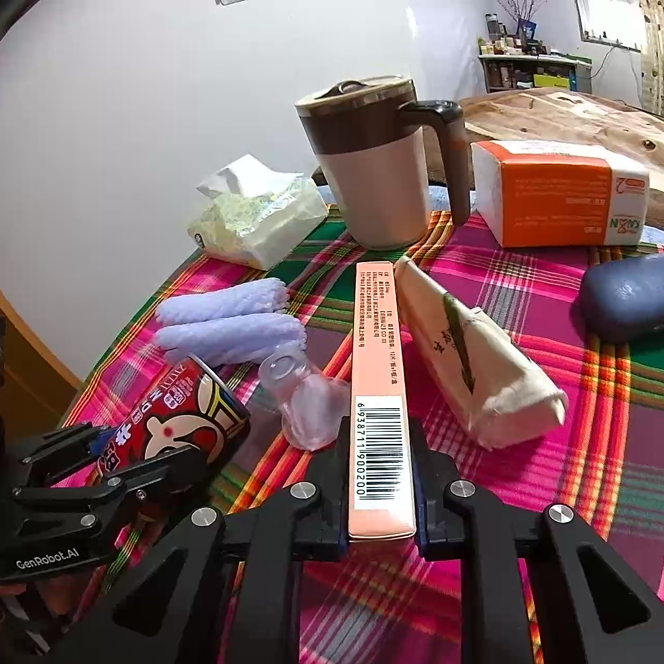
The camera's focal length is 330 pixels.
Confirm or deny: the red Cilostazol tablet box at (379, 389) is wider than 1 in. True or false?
False.
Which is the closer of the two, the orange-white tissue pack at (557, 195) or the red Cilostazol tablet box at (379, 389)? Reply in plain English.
Should be the red Cilostazol tablet box.
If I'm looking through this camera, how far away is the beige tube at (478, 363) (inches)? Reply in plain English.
4.7 in from the camera.
